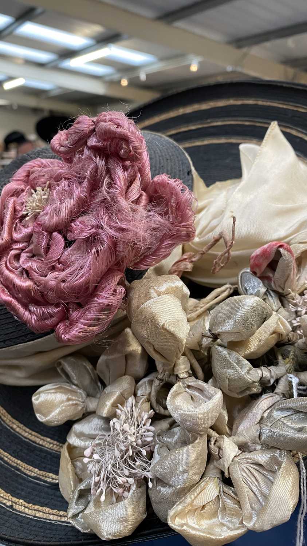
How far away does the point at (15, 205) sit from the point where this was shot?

The point at (15, 205) sits about 15.5 in away.

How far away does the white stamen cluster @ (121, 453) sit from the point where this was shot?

The white stamen cluster @ (121, 453) sits about 14.5 in away.

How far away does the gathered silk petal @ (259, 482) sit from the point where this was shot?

The gathered silk petal @ (259, 482) sits about 13.3 in away.

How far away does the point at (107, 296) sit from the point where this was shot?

The point at (107, 296) sits about 13.7 in away.

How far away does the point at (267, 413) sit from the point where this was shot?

The point at (267, 413) sits about 13.7 in away.

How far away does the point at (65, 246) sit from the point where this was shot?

The point at (65, 246) sits about 14.4 in away.

